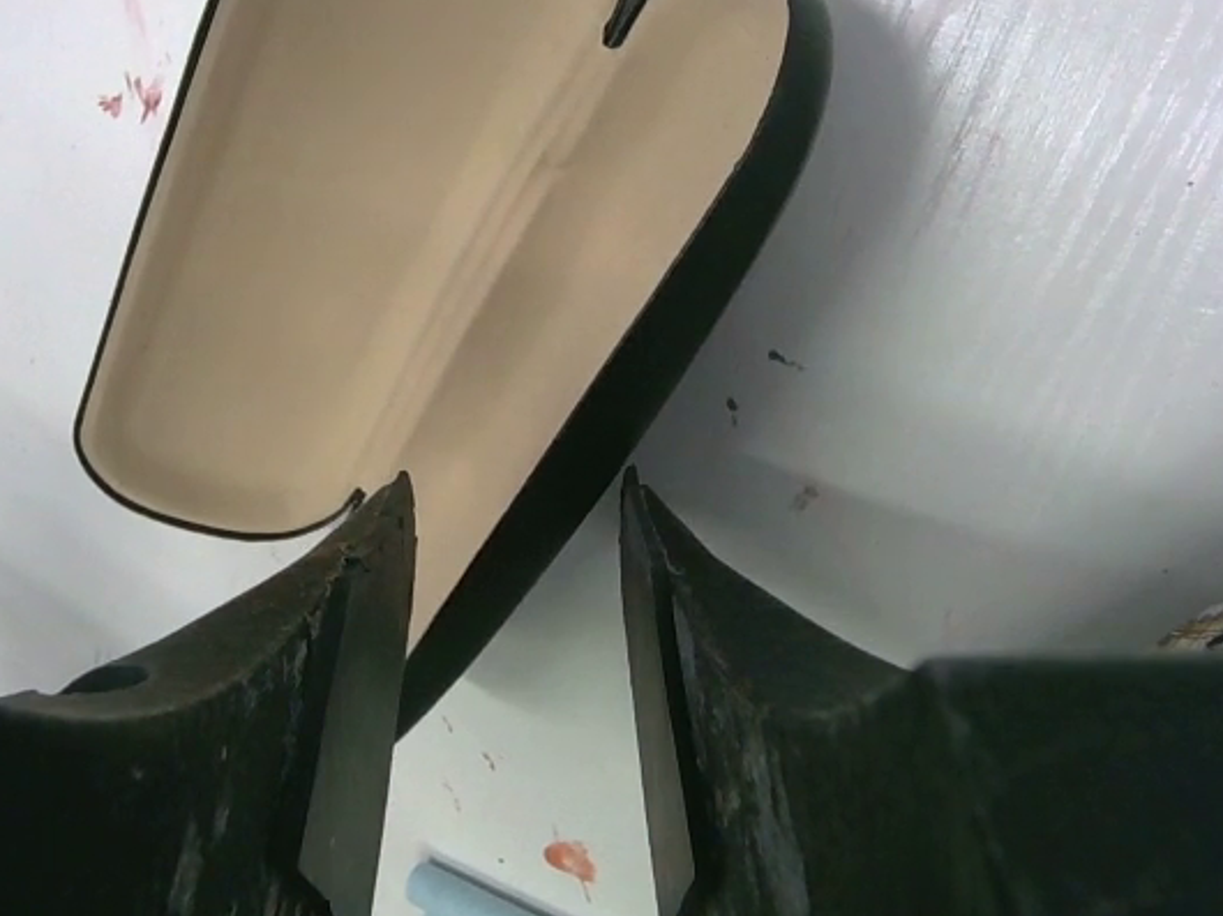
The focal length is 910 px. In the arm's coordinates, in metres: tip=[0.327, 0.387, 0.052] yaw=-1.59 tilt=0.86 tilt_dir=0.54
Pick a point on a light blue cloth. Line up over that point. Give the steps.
Light blue cloth: pixel (441, 891)
Spot straight below the gripper: (613, 461)
Error right in the image: about -0.051 m
Error up in the image: about -0.120 m
Image right, in the arm's axes = (cos(yaw), sin(yaw)) = (cos(-1.59), sin(-1.59)) = (-0.019, -1.000)
Image up, in the arm's axes = (-sin(yaw), cos(yaw)) = (1.000, -0.019)
Move = error right * image right + error up * image up = -0.051 * (-0.019, -1.000) + (-0.120) * (1.000, -0.019) = (-0.119, 0.053) m
New position = tip + move = (0.327, 0.387) + (-0.119, 0.053) = (0.208, 0.440) m
Distance to move = sqrt((-0.119)^2 + 0.053^2) = 0.130 m
Lined up before moving (within 0.02 m)? 0.130 >= 0.02, so no
